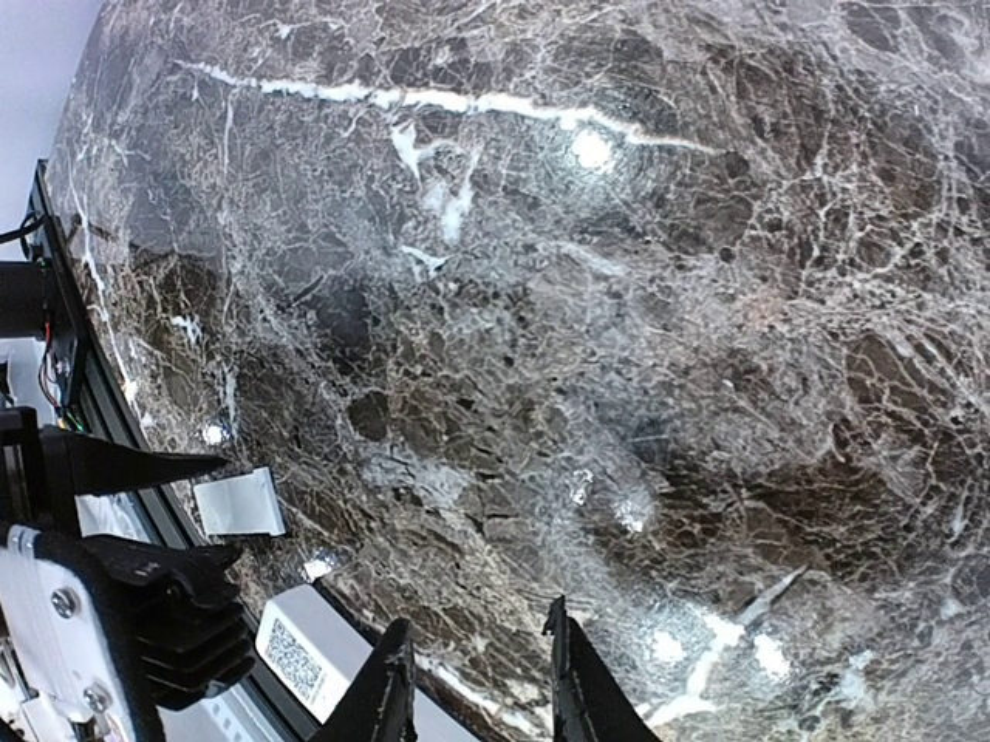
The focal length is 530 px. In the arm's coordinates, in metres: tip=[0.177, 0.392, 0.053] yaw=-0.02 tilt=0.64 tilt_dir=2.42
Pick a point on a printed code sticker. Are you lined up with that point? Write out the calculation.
Printed code sticker: at (286, 656)
Going straight down, the gripper lands at: (563, 565)
Offset right in the picture ≈ -0.095 m
Offset up in the picture ≈ -0.053 m
Picture right, in the arm's axes = (cos(yaw), sin(yaw)) = (cos(-0.02), sin(-0.02)) = (1.000, -0.020)
Picture up, in the arm's axes = (-sin(yaw), cos(yaw)) = (0.020, 1.000)
Move = offset right × picture right + offset up × picture up = -0.095 × (1.000, -0.020) + (-0.053) × (0.020, 1.000) = (-0.096, -0.051) m
Goal = tip + move = (0.177, 0.392) + (-0.096, -0.051) = (0.081, 0.341) m
Distance to move = √((-0.096)² + (-0.051)²) = 0.109 m
Lined up (within 0.02 m)? 0.109 ≥ 0.02, so no
